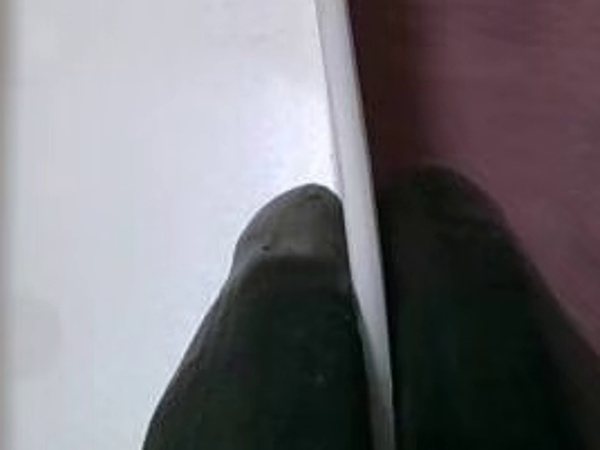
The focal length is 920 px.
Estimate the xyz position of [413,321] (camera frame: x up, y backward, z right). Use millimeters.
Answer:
(-7, -69, 9)

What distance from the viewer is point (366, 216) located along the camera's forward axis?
76 millimetres

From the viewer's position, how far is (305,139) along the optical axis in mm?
138

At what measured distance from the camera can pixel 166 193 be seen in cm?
14.3

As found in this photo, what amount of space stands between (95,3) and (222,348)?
10.4cm

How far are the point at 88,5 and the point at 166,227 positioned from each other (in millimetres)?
44

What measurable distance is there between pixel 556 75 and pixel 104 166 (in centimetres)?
7.4

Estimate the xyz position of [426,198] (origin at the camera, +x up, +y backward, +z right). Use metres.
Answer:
(0.002, -0.079, 0.011)

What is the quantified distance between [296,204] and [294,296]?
0.014m

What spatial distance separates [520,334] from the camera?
0.065m

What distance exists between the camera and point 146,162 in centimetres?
14.5

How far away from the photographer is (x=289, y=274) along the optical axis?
7.1 centimetres

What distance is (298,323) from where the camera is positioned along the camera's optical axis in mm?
68

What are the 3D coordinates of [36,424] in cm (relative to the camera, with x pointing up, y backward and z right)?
(-3.0, -14.1, -4.0)

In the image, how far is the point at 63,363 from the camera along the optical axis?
14.2cm

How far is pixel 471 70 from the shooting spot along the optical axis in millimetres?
144

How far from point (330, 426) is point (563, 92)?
9.3 centimetres
